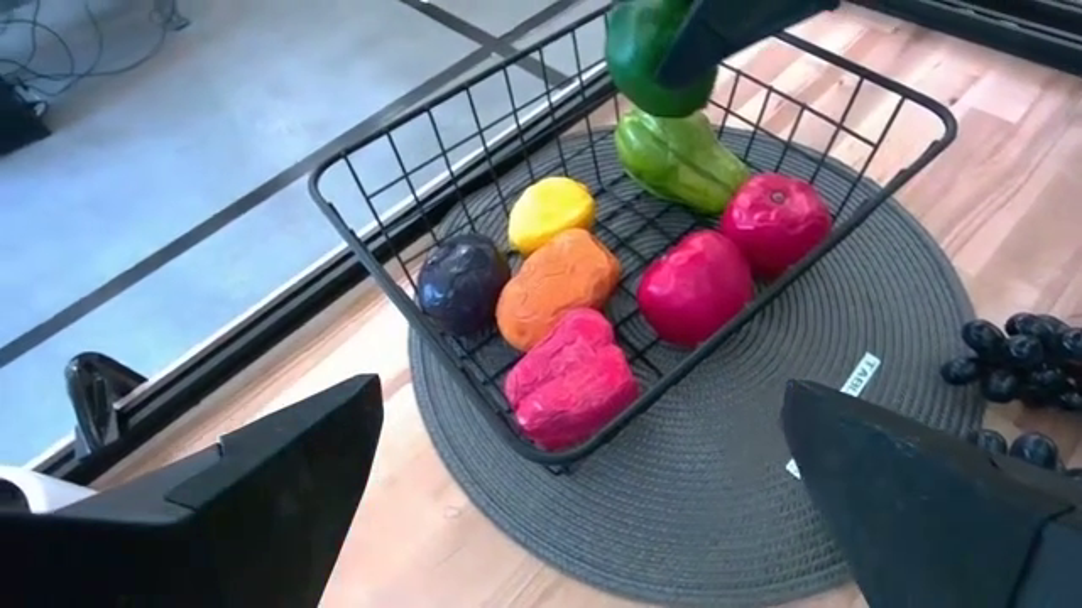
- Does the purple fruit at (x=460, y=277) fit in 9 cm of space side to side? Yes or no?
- Yes.
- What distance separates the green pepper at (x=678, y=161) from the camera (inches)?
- About 14.8 in.
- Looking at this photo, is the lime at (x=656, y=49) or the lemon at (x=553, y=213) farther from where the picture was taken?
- Probably the lemon.
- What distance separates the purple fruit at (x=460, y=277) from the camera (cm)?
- About 33.6 cm.
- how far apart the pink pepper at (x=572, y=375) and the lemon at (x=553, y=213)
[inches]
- Approximately 5.0 in.
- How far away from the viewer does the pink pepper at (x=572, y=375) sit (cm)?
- It's roughly 29.2 cm from the lens.
